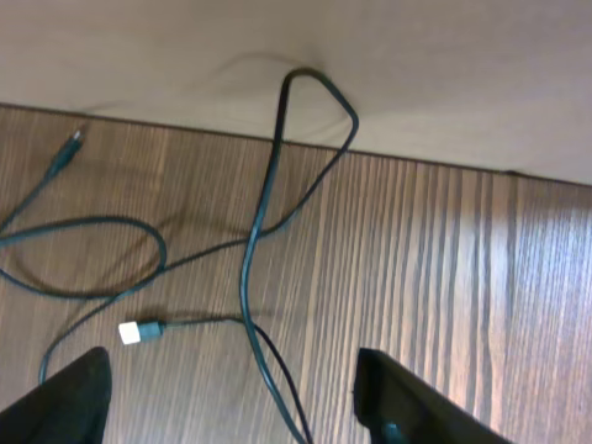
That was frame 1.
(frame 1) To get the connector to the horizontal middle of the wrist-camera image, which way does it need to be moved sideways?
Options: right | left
right
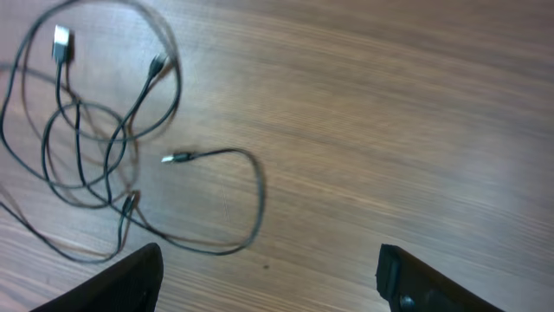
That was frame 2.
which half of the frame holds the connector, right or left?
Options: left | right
left
